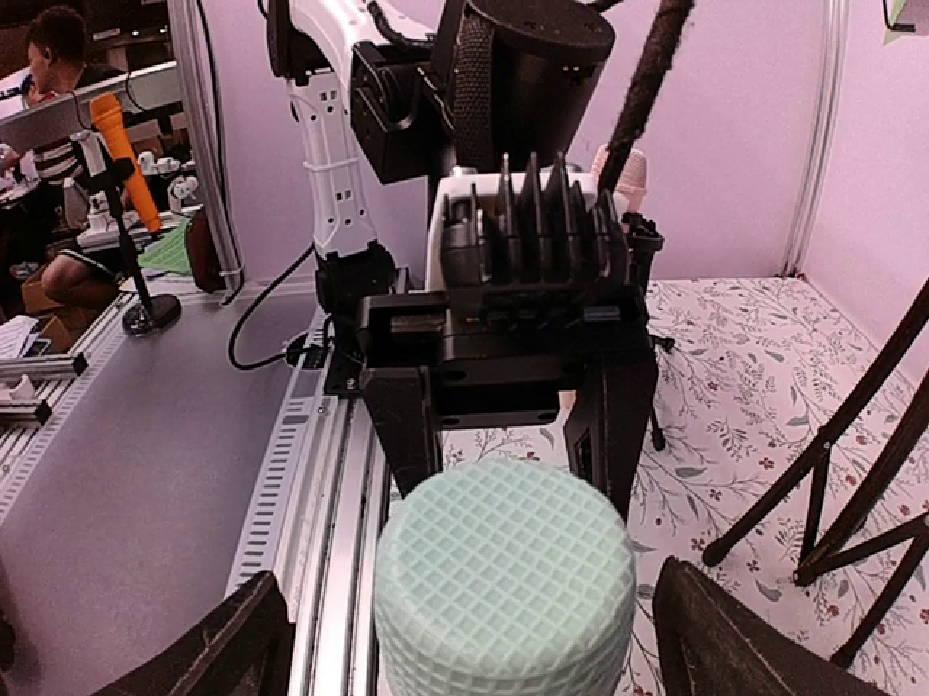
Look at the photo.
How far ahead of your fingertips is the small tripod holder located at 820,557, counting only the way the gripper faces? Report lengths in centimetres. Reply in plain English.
Moving straight along its axis, the tool tip reaches the level of the small tripod holder located at 820,557 after 13.2 centimetres.

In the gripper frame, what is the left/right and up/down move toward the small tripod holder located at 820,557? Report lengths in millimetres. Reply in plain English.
In the end effector's frame, pointing the fingers straight at the small tripod holder located at 820,557 calls for a shift of 276 millimetres to the right and 188 millimetres down.

